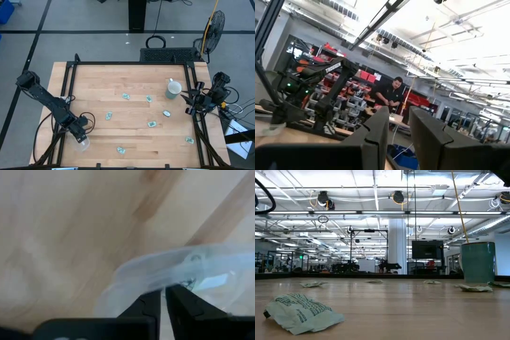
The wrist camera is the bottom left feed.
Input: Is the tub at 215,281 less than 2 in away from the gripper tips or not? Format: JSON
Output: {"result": false}
